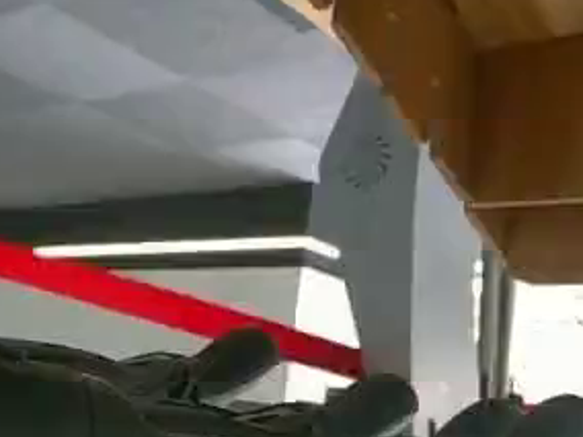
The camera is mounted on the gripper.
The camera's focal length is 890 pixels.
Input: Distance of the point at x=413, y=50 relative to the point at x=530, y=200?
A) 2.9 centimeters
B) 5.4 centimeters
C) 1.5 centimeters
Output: B
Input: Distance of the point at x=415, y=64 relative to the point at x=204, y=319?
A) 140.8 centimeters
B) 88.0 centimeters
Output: B
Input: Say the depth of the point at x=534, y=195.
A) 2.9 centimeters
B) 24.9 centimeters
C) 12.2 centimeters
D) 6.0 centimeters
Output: B
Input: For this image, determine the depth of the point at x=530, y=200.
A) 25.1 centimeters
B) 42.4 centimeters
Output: A
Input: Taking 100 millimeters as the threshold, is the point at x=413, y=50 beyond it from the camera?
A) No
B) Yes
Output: B
